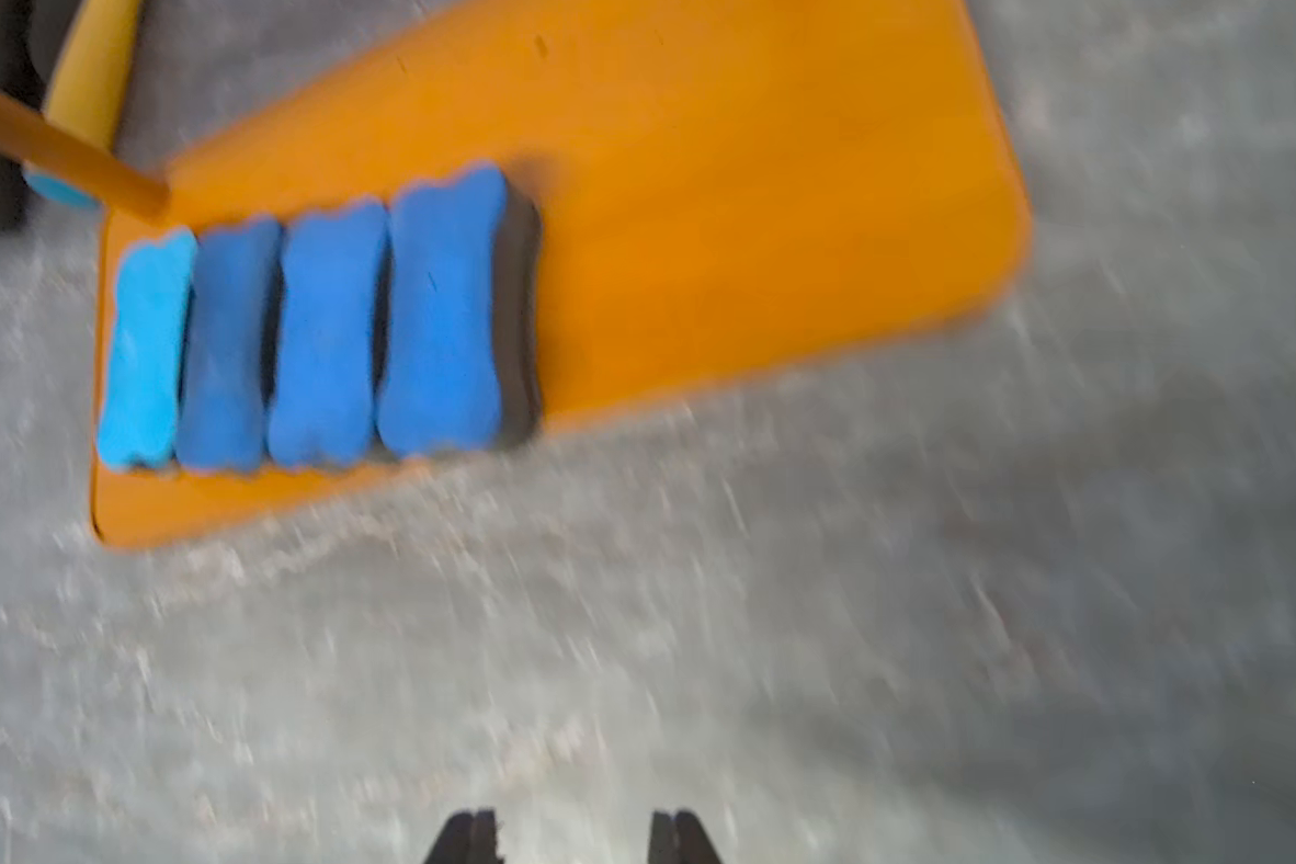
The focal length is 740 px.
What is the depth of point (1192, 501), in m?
0.14
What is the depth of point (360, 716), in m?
0.21
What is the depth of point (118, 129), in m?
0.32
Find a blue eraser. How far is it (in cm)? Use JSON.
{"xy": [137, 424], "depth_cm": 22.7}
